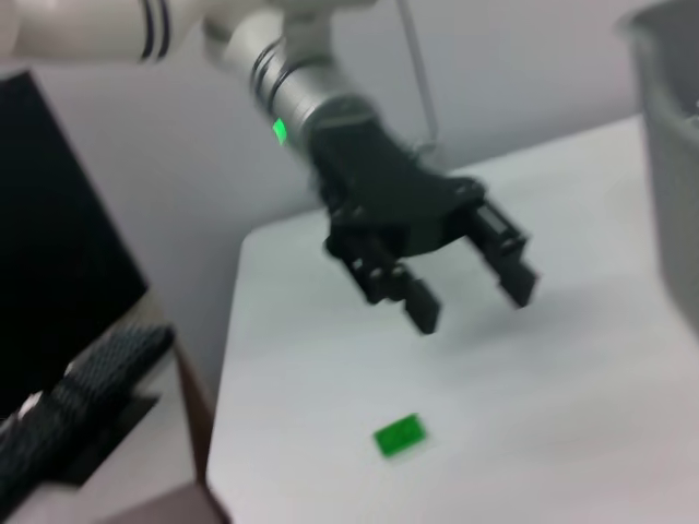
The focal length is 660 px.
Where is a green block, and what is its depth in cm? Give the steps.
Location: (398, 435)
Edge pixels: (377, 447), (423, 424)
Apparent size = sqrt((423 - 377)^2 + (447 - 424)^2) = 51 px
Real size ≈ 3.2 cm
Distance from the camera = focal length * real size / apparent size = 660 * 3.2 / 51 = 41.4 cm
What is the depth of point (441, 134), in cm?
75.9
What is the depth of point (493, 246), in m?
0.391
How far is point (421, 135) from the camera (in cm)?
75.8
